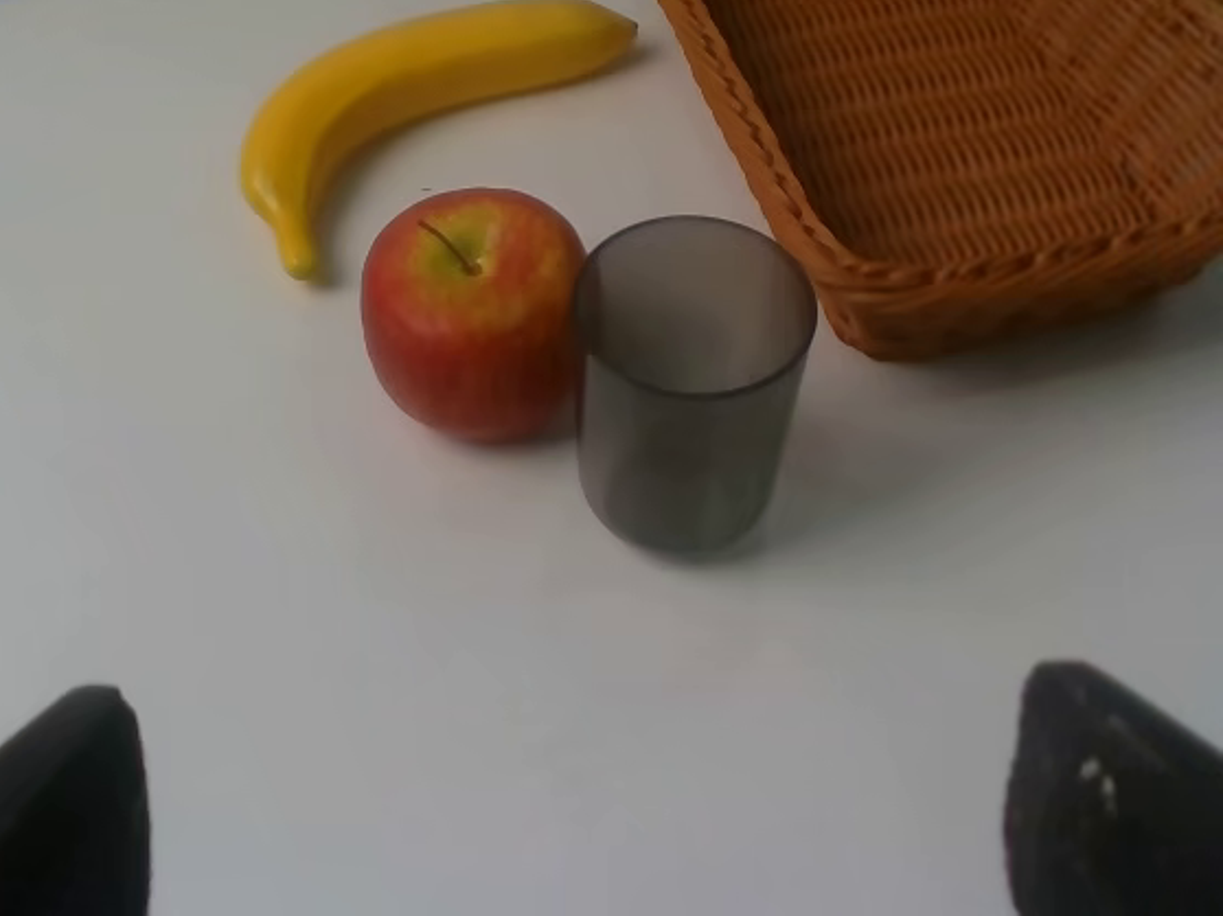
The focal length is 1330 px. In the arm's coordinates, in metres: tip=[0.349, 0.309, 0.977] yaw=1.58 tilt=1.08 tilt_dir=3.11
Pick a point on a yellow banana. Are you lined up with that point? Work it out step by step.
Yellow banana: at (413, 84)
Spot straight below the gripper: below the picture
Offset right in the picture: about -0.032 m
Offset up in the picture: about 0.384 m
Picture right, in the arm's axes = (cos(yaw), sin(yaw)) = (cos(1.58), sin(1.58)) = (-0.009, 1.000)
Picture up, in the arm's axes = (-sin(yaw), cos(yaw)) = (-1.000, -0.009)
Move = offset right * picture right + offset up * picture up = -0.032 * (-0.009, 1.000) + 0.384 * (-1.000, -0.009) = (-0.384, -0.035) m
New position = tip + move = (0.349, 0.309) + (-0.384, -0.035) = (-0.035, 0.274) m
Distance to move = sqrt((-0.384)^2 + (-0.035)^2) = 0.386 m
Lined up (within 0.02 m)? 0.386 >= 0.02, so no
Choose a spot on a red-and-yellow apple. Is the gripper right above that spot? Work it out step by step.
Red-and-yellow apple: at (470, 310)
Spot straight below the gripper: below the picture
Offset right in the picture: about -0.007 m
Offset up in the picture: about 0.224 m
Picture right, in the arm's axes = (cos(yaw), sin(yaw)) = (cos(1.58), sin(1.58)) = (-0.009, 1.000)
Picture up, in the arm's axes = (-sin(yaw), cos(yaw)) = (-1.000, -0.009)
Move = offset right * picture right + offset up * picture up = -0.007 * (-0.009, 1.000) + 0.224 * (-1.000, -0.009) = (-0.224, -0.009) m
New position = tip + move = (0.349, 0.309) + (-0.224, -0.009) = (0.125, 0.300) m
Distance to move = sqrt((-0.224)^2 + (-0.009)^2) = 0.224 m
Lined up (within 0.02 m)? 0.224 >= 0.02, so no
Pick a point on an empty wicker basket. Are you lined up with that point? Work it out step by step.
Empty wicker basket: at (1002, 270)
Spot straight below the gripper: below the picture
Offset right in the picture: about 0.157 m
Offset up in the picture: about 0.236 m
Picture right, in the arm's axes = (cos(yaw), sin(yaw)) = (cos(1.58), sin(1.58)) = (-0.009, 1.000)
Picture up, in the arm's axes = (-sin(yaw), cos(yaw)) = (-1.000, -0.009)
Move = offset right * picture right + offset up * picture up = 0.157 * (-0.009, 1.000) + 0.236 * (-1.000, -0.009) = (-0.237, 0.155) m
New position = tip + move = (0.349, 0.309) + (-0.237, 0.155) = (0.112, 0.464) m
Distance to move = sqrt((-0.237)^2 + 0.155^2) = 0.283 m
Lined up (within 0.02 m)? 0.283 >= 0.02, so no
